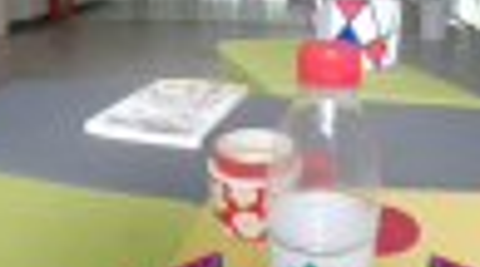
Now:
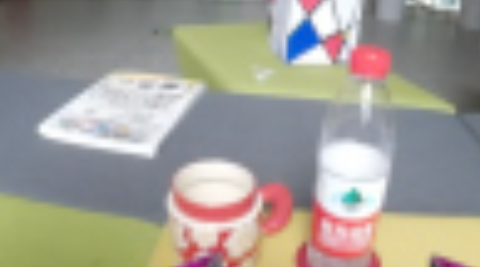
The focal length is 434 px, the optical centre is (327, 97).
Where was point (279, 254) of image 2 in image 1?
hidden
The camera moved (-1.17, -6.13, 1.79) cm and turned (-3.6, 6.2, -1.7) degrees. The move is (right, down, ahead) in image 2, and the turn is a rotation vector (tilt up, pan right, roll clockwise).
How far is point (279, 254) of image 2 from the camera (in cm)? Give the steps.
Same point in image 1: hidden, so can't triangulate
Estimated depth ≈ 43.6 cm
